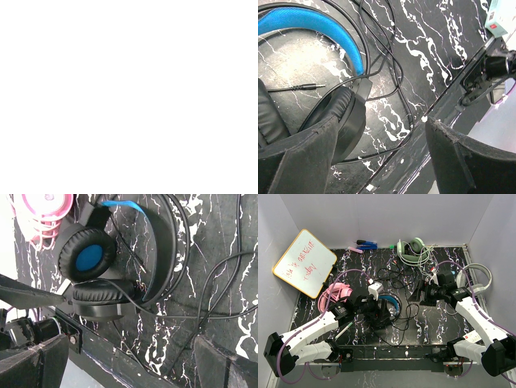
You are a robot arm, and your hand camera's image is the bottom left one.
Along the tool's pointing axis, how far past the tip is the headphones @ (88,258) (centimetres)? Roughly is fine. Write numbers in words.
Twenty-two centimetres
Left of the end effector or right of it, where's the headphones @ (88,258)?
Left
